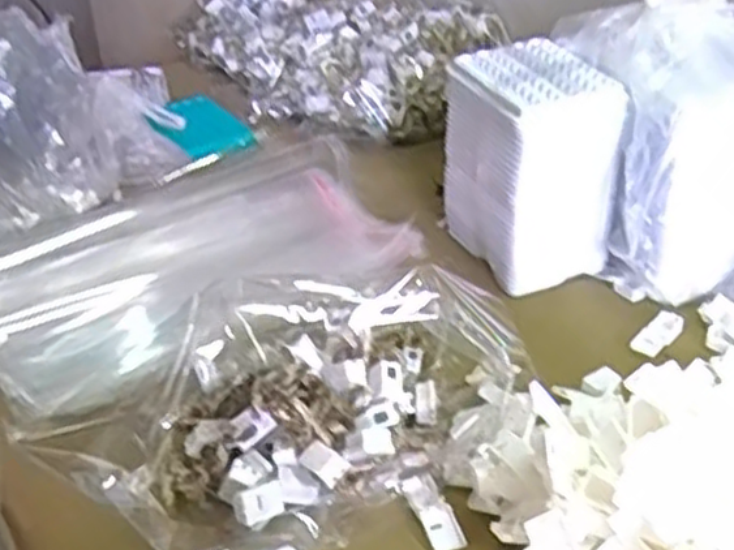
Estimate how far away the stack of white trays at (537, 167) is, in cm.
74.4
